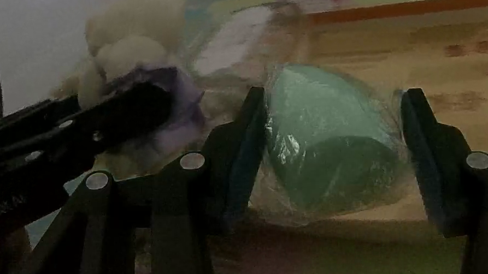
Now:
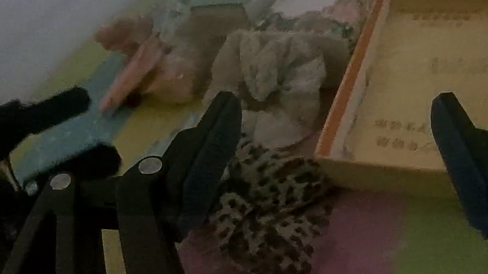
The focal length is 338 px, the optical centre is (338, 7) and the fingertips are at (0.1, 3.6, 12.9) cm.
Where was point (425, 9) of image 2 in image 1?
[344, 51]
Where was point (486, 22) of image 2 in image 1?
[402, 60]
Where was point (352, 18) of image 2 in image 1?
[256, 73]
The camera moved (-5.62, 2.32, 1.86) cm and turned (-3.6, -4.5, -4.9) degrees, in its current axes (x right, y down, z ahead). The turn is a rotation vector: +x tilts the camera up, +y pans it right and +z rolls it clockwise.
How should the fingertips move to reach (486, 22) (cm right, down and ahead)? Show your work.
In image 1: (402, 60)
Lens distortion: too large to triangulate
Depth ~ 28.3 cm
Right of the camera ~ 13.3 cm
Down from the camera ~ 1.3 cm
Offset = (right, down, depth) - fingertips = (13.3, 1.3, 28.3) - (0.1, 3.6, 12.9) = (13.2, -2.3, 15.4) cm
Is that point where the fingertips would close? no
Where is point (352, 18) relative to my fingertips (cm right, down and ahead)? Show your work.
In image 1: (256, 73)
Lens distortion: small
With the camera's turn undone = (256, 73) rotated by (3.6, 4.5, 4.9) degrees = (280, 44)
Disparity in x = 280 - 352 = -72 px
Pixels from centre = 280 - 338 = -58 px
Depth = (focal length * move right - pixels from centre * move ahead) / disparity = (338 * (-5.62) - (-58) * 1.86) / (-72) = (-1899.56 - (-107.88)) / (-72) = -1791.68 / (-72) = 24.9 cm
Right of the camera = (x - centre x) * depth / focal length = (352 - 338) * 24.9 / 338 = 1.0 cm
Down from the camera = (y - centre y) * depth / focal length = (18 - 7) * 24.9 / 338 = 0.8 cm
Offset = (right, down, depth) - fingertips = (1.0, 0.8, 24.9) - (0.1, 3.6, 12.9) = (0.9, -2.8, 12.0) cm
Is that point where the fingertips would close? no
